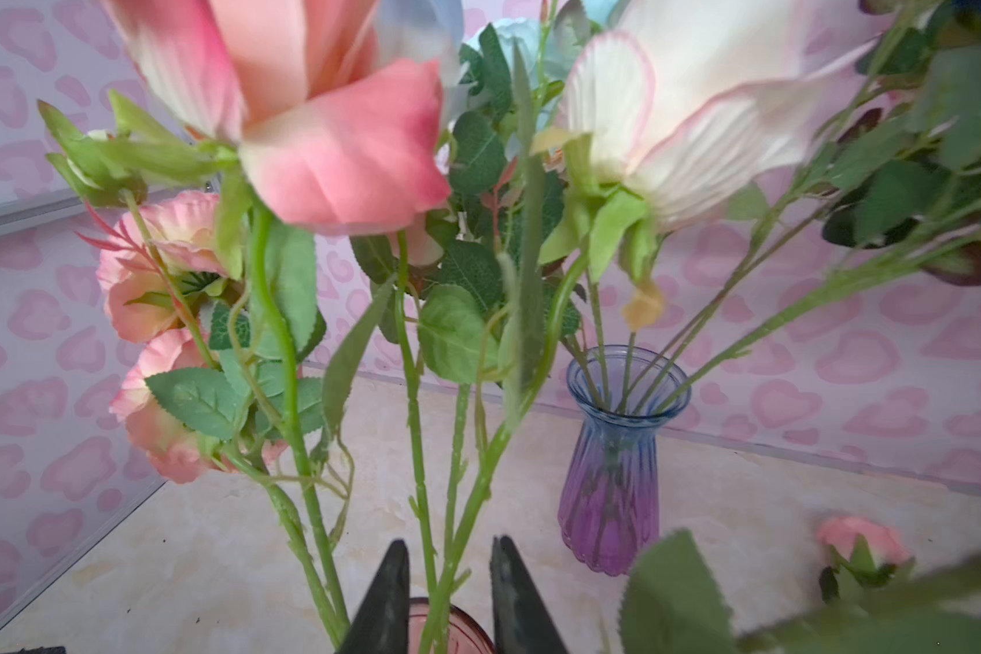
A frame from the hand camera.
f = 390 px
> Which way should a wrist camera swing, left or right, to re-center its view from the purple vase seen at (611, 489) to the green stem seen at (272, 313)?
left
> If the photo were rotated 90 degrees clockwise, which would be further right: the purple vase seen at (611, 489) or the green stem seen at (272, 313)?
the green stem
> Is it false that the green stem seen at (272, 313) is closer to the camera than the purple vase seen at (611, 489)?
no
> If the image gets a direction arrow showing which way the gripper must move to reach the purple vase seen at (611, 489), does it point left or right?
right
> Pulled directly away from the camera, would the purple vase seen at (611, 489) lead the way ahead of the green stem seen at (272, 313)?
yes
